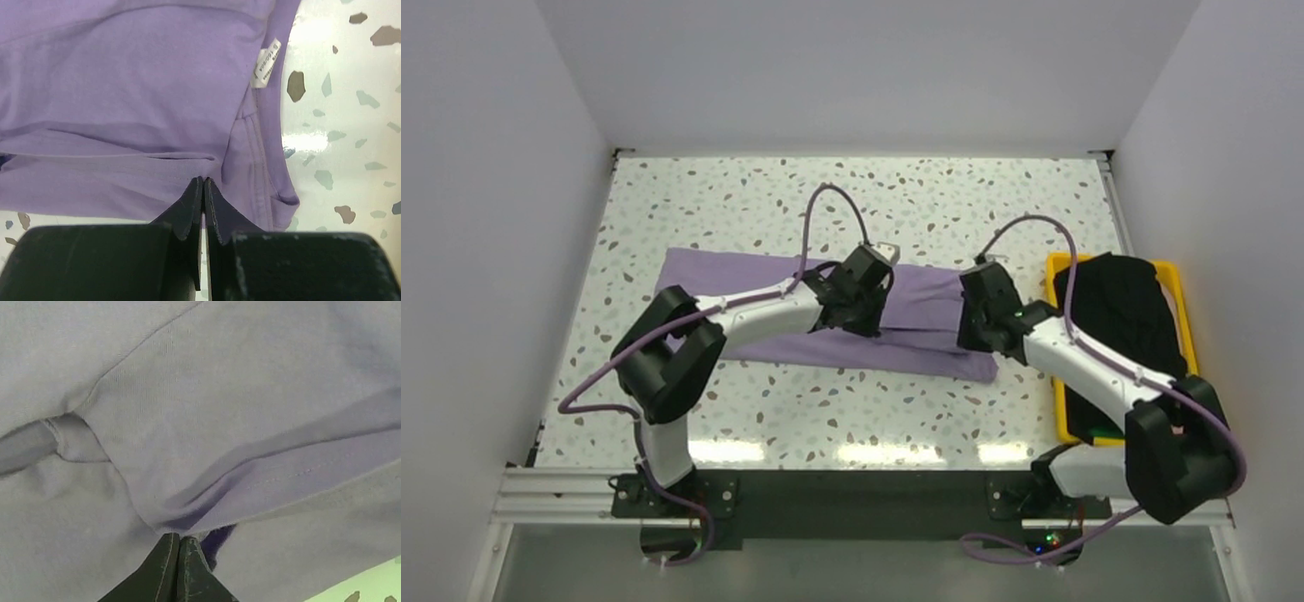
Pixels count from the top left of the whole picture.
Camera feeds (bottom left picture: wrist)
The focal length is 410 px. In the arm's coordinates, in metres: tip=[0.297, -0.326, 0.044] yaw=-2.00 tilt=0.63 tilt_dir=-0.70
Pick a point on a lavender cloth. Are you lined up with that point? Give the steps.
Lavender cloth: at (227, 359)
Where the gripper would land if lowered vertically: (171, 522)
Error right in the image ≈ 0.024 m
Error up in the image ≈ 0.066 m
Image right, in the arm's axes = (cos(yaw), sin(yaw)) = (cos(-2.00), sin(-2.00)) = (-0.416, -0.909)
Image up, in the arm's axes = (-sin(yaw), cos(yaw)) = (0.909, -0.416)
Move = error right × image right + error up × image up = 0.024 × (-0.416, -0.909) + 0.066 × (0.909, -0.416) = (0.050, -0.049) m
New position = tip + move = (0.297, -0.326) + (0.050, -0.049) = (0.347, -0.375) m
Length of the move = √(0.050² + (-0.049)²) = 0.070 m
Lined up (within 0.02 m)? 0.070 ≥ 0.02, so no
